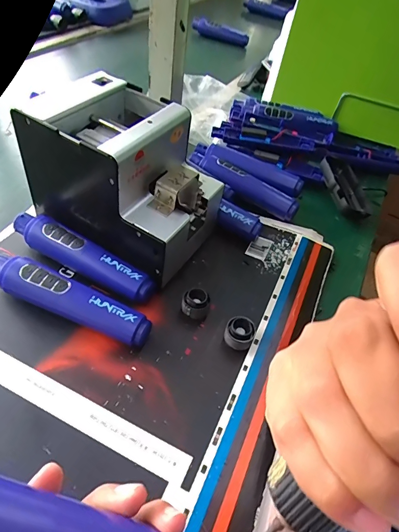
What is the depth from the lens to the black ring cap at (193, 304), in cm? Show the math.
Edge pixels: (195, 288), (195, 320)
True span across the view ≈ 3.4 cm
Apparent span = 320 − 288 = 32 px
Focal length ≈ 360 px
Depth = focal length × true span ÷ apparent span = 360 × 3.4 ÷ 32 = 38.2 cm
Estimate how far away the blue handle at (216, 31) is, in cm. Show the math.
Edge pixels: (191, 23), (247, 43)
True span across the view ≈ 17.3 cm
Apparent span = √((247 − 191)² + (43 − 23)²) = 59 px
Depth = focal length × true span ÷ apparent span = 360 × 17.3 ÷ 59 = 105.6 cm
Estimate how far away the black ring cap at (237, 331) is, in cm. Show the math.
Edge pixels: (239, 316), (239, 351)
True span across the view ≈ 3.5 cm
Apparent span = 351 − 316 = 35 px
Depth = focal length × true span ÷ apparent span = 360 × 3.5 ÷ 35 = 36.0 cm
